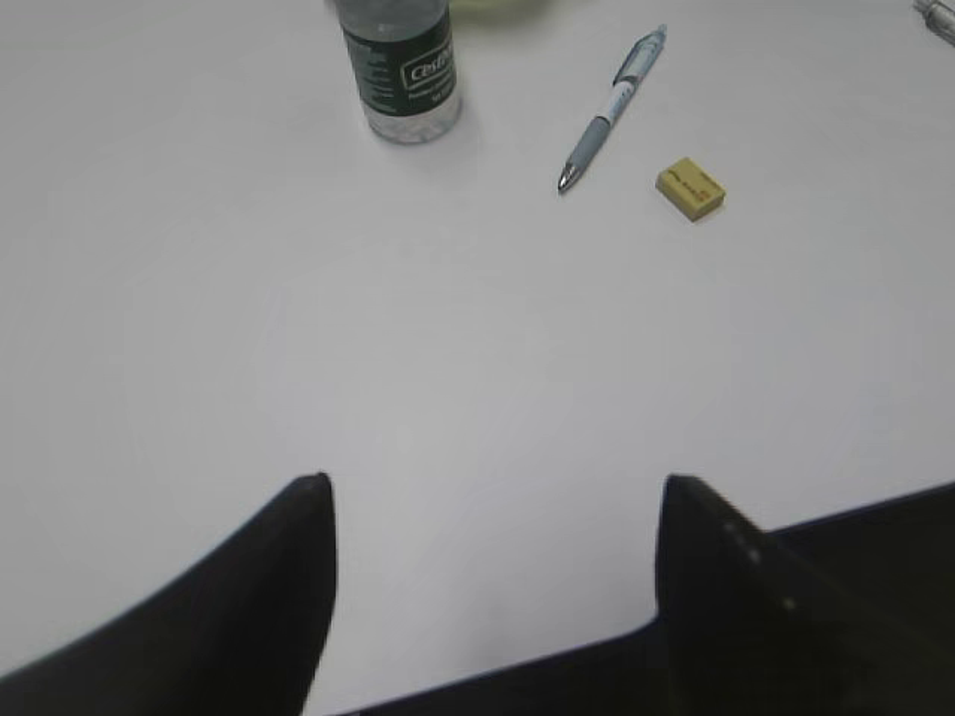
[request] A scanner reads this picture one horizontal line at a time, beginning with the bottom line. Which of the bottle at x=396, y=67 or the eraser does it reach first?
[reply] The eraser.
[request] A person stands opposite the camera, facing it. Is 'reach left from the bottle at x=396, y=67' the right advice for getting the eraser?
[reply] Yes.
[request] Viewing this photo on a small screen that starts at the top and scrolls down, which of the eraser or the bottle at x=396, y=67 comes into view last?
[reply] The eraser.
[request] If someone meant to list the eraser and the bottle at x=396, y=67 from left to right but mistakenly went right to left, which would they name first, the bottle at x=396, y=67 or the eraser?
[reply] The eraser.
